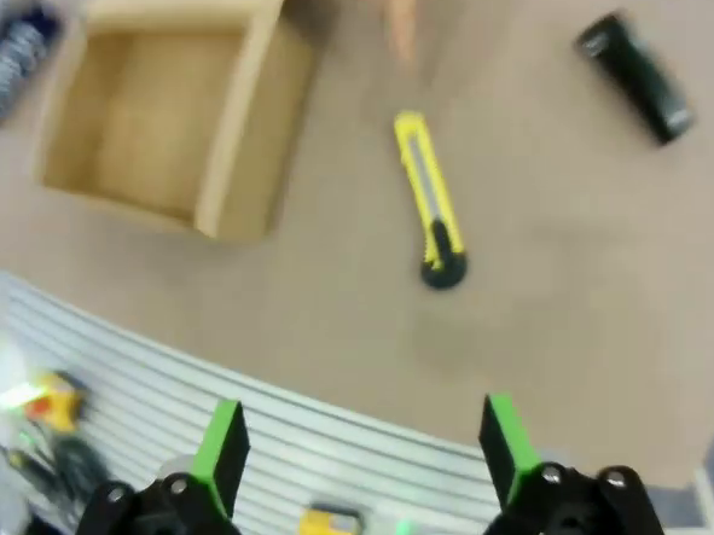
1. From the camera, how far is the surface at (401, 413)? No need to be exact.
About 369 mm from the camera.
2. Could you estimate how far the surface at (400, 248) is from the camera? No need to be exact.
It's roughly 362 mm from the lens.
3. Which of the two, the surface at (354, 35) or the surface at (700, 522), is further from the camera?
The surface at (700, 522) is further.
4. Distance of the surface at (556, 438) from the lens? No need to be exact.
342 mm, roughly.
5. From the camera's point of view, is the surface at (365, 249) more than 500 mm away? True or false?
false
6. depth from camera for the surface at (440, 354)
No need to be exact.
Somewhere near 359 mm.
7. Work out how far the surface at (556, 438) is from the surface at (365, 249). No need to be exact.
Around 240 mm, point to point.
